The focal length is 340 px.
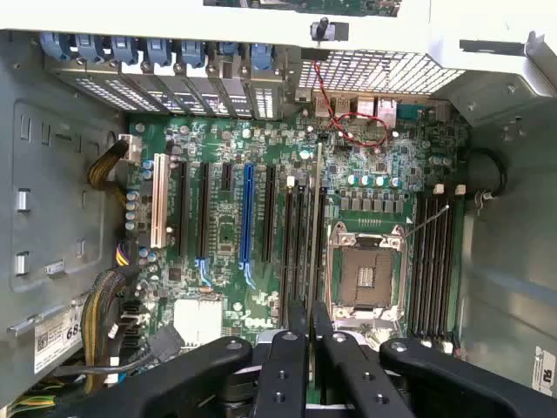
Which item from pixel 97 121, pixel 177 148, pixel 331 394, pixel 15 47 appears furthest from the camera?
pixel 177 148

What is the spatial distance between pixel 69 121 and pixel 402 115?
0.901 ft

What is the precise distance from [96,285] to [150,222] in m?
0.09

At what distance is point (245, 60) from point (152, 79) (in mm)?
64

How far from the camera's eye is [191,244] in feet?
1.06

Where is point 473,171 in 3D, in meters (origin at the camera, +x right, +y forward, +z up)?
(0.182, 0.316, 0.039)

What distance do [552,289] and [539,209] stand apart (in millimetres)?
56

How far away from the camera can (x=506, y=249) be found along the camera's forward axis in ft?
0.90

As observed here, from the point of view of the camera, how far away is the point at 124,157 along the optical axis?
295mm

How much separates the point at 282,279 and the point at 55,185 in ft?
0.66

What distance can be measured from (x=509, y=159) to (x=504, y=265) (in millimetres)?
85

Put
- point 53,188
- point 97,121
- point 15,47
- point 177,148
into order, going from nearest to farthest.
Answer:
point 15,47, point 53,188, point 97,121, point 177,148

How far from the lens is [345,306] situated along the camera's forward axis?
327 millimetres

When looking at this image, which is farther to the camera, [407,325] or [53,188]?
[407,325]

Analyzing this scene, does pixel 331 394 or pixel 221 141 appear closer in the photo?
pixel 331 394

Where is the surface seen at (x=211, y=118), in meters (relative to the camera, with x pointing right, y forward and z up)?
(-0.061, 0.320, 0.088)

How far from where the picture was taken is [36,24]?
0.17 meters

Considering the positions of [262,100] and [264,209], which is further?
[264,209]

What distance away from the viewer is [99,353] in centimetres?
25.0

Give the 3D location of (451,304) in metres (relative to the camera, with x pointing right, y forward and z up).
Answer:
(0.169, 0.330, -0.089)

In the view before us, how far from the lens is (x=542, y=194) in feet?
0.78

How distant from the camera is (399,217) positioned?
326 mm

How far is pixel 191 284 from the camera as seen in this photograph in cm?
32.6
